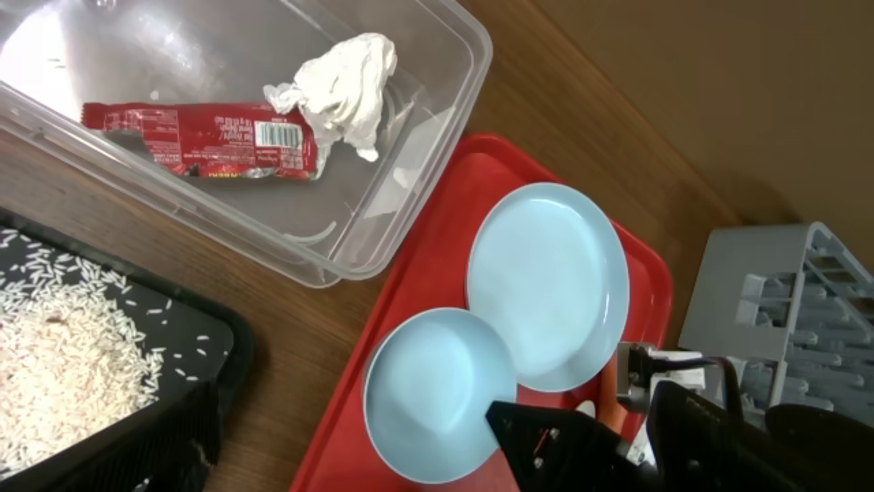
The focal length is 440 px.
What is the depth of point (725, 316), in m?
0.466
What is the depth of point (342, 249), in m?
0.330
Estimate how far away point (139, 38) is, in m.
0.287
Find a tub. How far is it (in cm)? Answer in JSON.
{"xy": [437, 125], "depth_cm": 29.3}
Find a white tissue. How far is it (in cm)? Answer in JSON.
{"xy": [343, 74], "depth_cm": 30.1}
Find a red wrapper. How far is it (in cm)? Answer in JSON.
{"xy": [206, 130], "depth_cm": 27.7}
